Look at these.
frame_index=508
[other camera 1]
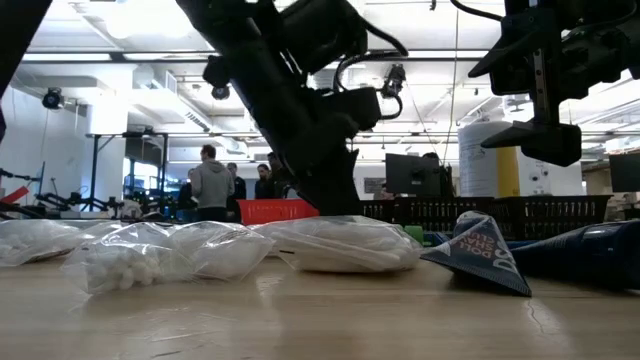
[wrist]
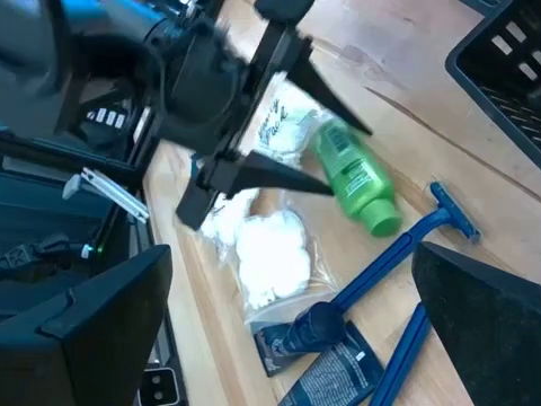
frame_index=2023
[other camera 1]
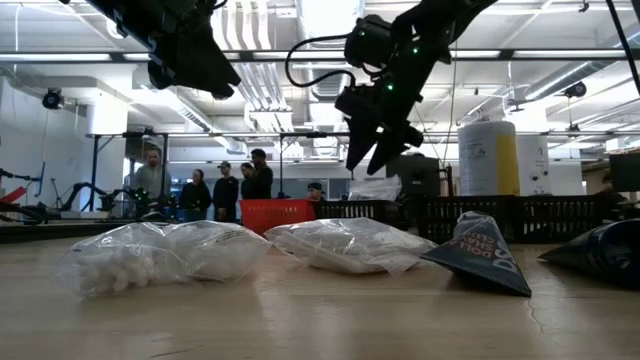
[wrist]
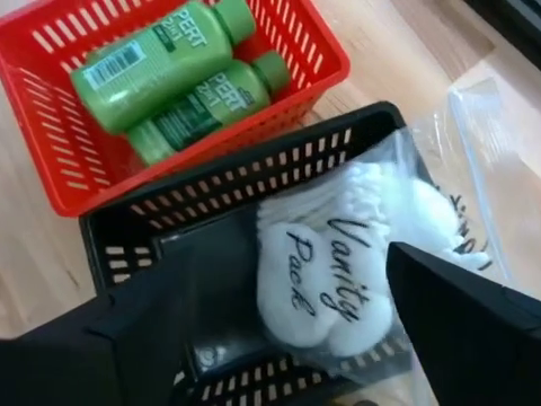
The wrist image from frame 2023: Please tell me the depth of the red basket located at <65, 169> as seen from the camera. 17.9 centimeters
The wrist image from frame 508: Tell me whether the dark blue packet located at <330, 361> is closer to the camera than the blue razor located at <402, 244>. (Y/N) N
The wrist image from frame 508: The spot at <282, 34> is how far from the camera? 22.5 centimeters
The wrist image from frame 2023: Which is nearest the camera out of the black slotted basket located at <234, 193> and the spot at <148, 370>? the spot at <148, 370>
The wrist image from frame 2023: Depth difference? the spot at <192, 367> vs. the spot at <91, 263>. 3.9 centimeters
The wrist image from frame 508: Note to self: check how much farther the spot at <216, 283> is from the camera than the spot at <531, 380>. 33.7 centimeters
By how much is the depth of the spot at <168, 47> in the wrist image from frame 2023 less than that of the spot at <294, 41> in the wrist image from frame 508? 4.1 centimeters
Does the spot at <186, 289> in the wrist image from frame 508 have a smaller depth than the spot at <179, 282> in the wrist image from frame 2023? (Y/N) N
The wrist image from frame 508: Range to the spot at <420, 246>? 10.6 centimeters
